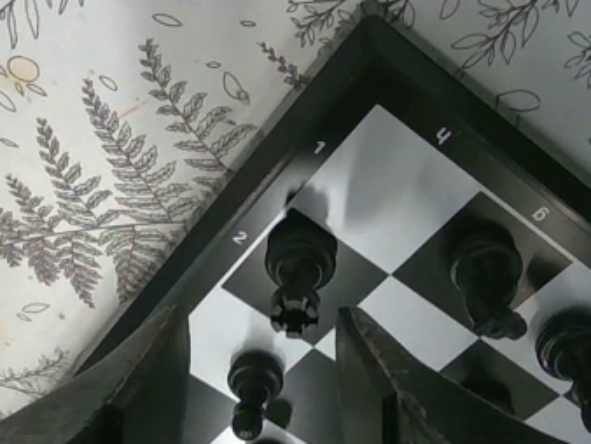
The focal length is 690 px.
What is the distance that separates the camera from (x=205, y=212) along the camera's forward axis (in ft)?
0.566

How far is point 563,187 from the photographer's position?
6.36 inches

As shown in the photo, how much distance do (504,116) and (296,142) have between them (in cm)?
5.3

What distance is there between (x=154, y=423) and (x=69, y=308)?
112 millimetres

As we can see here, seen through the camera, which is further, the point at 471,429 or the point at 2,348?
the point at 2,348

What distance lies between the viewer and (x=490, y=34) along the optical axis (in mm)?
161

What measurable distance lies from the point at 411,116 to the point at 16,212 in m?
0.115

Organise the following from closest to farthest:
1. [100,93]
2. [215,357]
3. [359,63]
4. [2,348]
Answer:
[359,63] < [100,93] < [215,357] < [2,348]

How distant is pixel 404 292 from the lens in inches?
7.02

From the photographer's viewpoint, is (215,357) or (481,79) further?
(215,357)

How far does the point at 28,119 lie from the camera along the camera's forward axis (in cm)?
17.8

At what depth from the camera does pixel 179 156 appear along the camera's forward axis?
0.181 meters

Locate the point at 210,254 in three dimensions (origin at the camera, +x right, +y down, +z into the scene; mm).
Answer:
(-22, 8, 176)

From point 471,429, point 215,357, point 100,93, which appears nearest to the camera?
point 471,429

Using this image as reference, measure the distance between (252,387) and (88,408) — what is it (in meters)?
0.102

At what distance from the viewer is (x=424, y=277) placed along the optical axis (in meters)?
0.176

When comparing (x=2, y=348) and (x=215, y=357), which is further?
(x=2, y=348)

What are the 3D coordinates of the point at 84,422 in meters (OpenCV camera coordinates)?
(-0.026, 0.025, 0.083)

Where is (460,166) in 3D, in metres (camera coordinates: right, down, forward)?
(0.038, -0.013, 0.160)

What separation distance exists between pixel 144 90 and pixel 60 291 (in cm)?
7.3

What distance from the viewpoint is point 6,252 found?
7.91 inches

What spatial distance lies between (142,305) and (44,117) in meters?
0.056

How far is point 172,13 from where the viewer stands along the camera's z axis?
0.162 meters
